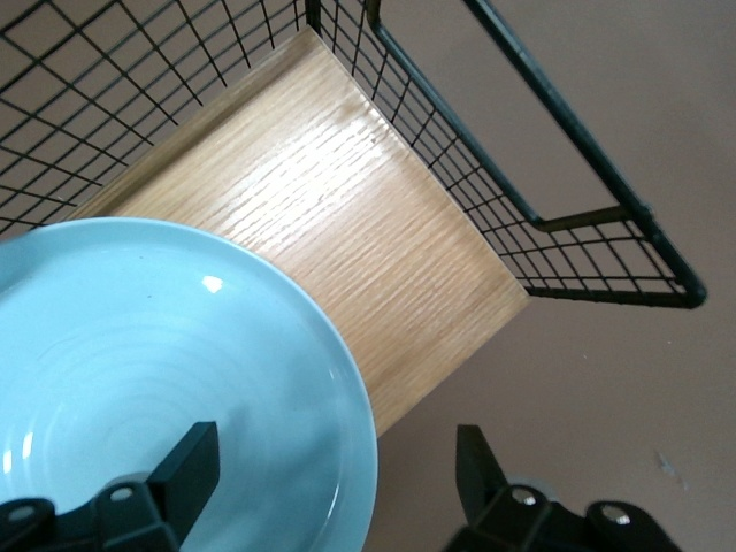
How far apart, point to point, are the surface at x=130, y=323 and the surface at x=638, y=154? Report lengths in millimetres. Answer: 396 millimeters
Is the surface at x=430, y=487 nearer to the point the photo was taken from than the surface at x=292, y=527? Return a boolean. Answer: false
For this image, determine the depth of the surface at x=286, y=342. Report lengths in millimetres. Answer: 180 millimeters
Camera distance of the surface at x=638, y=154? Report lengths in millimetres. Answer: 372 millimeters
Is the surface at x=86, y=331 nearer to the camera than the surface at x=680, y=534, or the other way round? Answer: the surface at x=86, y=331
Does the gap between the lens and the surface at x=130, y=323 exceed 100 millimeters? Return a boolean. Answer: true
